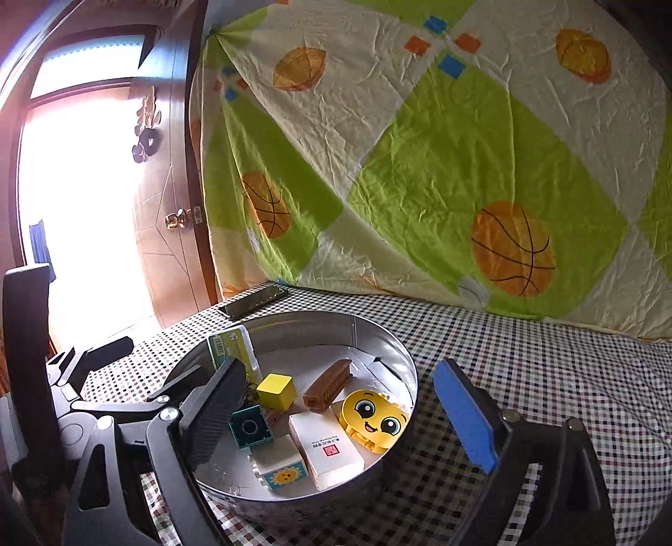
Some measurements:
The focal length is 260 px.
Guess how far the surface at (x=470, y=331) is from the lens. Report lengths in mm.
377 mm
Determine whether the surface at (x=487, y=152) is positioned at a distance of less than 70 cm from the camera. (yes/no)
yes
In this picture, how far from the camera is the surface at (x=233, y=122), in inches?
19.9 in
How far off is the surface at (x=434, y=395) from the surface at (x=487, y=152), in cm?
35.0 cm
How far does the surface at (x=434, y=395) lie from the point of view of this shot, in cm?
26.9 cm
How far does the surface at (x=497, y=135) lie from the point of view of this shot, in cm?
28.2 cm
